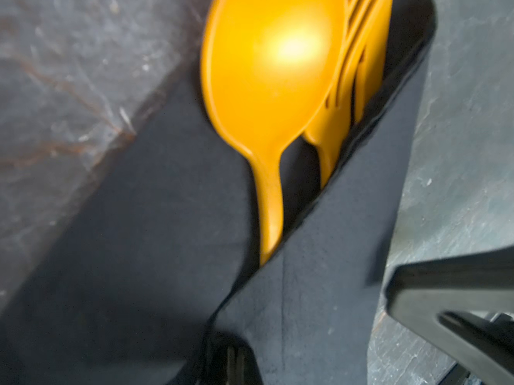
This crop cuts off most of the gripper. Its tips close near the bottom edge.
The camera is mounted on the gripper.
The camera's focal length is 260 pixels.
Operator: Self-check: in my camera frame, up or down to aim at the spoon at pixel 273,36?
Robot: up
Operator: What's the remaining forward stroke to the spoon at pixel 273,36 (centimetres)?
Robot: about 1 cm
Operator: Do I correct left or right to get aligned with the spoon at pixel 273,36?
Robot: right
